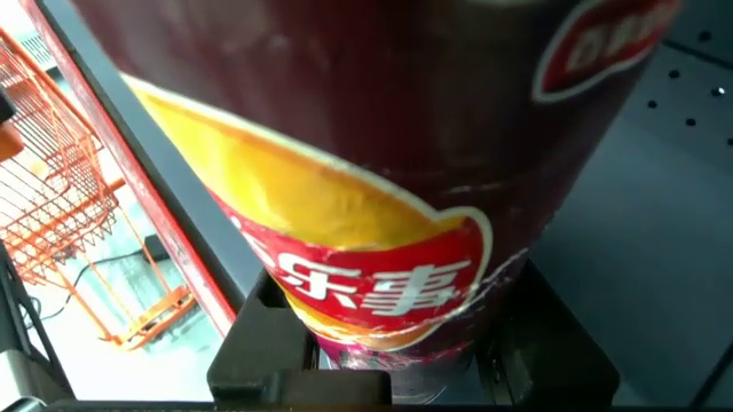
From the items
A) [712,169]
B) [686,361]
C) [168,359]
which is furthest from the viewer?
[168,359]

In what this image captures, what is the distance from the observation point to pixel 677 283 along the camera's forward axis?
21.8 centimetres

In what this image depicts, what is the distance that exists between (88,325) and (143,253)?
0.294 metres

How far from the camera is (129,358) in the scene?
1224 millimetres

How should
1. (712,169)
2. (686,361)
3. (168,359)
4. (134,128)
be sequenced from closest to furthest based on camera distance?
(686,361), (712,169), (134,128), (168,359)

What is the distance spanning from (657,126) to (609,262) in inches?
4.81

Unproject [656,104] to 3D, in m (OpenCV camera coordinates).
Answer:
(0.217, -0.073, 0.270)

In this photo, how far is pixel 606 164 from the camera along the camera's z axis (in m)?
0.266

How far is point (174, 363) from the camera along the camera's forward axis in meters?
1.206

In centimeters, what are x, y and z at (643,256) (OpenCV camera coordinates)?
(17.5, 3.3, 22.9)

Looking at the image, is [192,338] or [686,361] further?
[192,338]

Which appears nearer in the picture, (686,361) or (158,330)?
(686,361)

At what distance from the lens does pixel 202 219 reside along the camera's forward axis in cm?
26.9

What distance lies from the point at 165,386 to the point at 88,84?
112.2 cm

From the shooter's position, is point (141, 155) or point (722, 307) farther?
point (141, 155)

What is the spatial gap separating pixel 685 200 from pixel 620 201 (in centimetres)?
4.1

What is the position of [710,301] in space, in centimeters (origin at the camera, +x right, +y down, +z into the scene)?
(20.0, 5.6, 21.0)

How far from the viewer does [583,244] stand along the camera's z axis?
0.237 meters

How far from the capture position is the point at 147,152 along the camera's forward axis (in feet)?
1.034

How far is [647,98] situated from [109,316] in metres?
1.579

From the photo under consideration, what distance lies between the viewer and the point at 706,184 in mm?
247

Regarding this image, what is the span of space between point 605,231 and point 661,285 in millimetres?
42

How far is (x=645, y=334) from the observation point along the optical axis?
204mm
